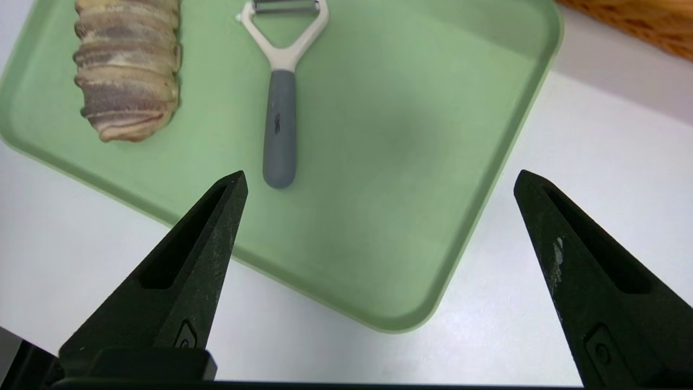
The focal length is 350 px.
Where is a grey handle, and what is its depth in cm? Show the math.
Location: (280, 126)
Endpoints: (278, 188), (284, 70)
Apparent span = √((284 − 278)² + (188 − 70)²) = 118 px
Real span ≈ 8.6 cm
Distance = focal length × real span / apparent span = 350 × 8.6 / 118 = 25.5 cm
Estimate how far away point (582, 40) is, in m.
0.257
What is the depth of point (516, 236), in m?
0.256
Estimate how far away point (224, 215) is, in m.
0.097
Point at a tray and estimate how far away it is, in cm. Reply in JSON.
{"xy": [422, 69], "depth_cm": 26.2}
